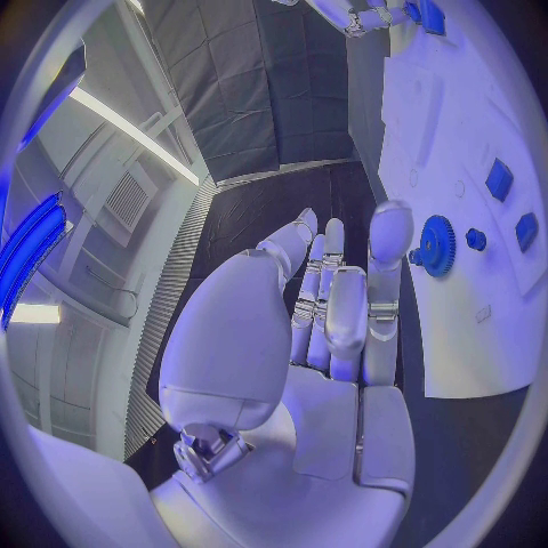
Where along the depth axis is the surface at (161, 288), counting from the camera? (in m) Reply in plain English. Its depth is about 1.076 m.
How far is the surface at (357, 252) from where the picture was taken? (in m) Reply in plain English. Somewhere near 0.726 m.
Guess how far the surface at (317, 164) is from the lens. (in m) Reply in plain English. The depth is 1.092 m.
Depth estimate for the surface at (145, 256), please. (in m) Reply in plain English. Roughly 1.302 m.
How much farther from the camera is the surface at (246, 219) than the surface at (331, 208)? (in m) Reply in plain English. Depth difference is 0.186 m.
In this picture, how far from the camera is the surface at (270, 183)? (in m) Reply in plain English. Around 1.161 m.
